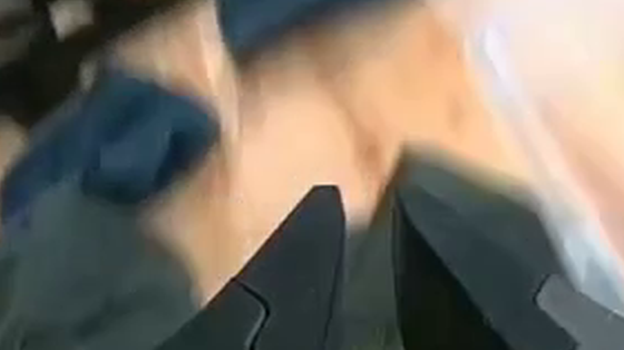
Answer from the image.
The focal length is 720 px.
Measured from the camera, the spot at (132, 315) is 49 centimeters away.
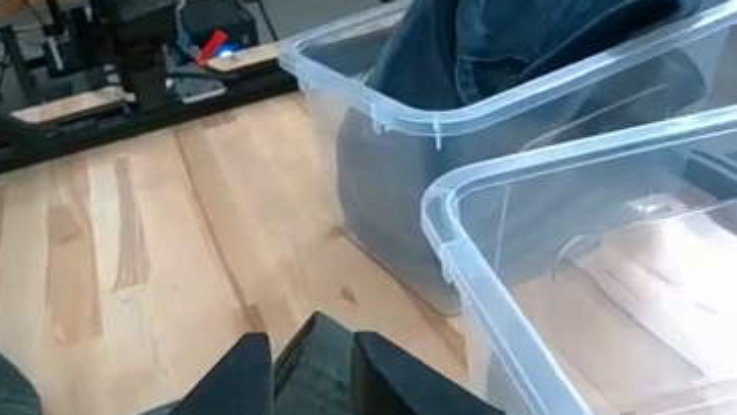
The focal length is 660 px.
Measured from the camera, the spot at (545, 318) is 43 centimeters away.
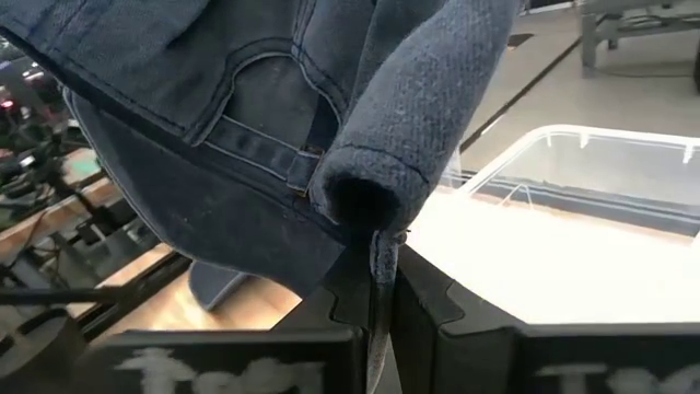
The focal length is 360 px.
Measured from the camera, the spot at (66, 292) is 56 centimeters away.
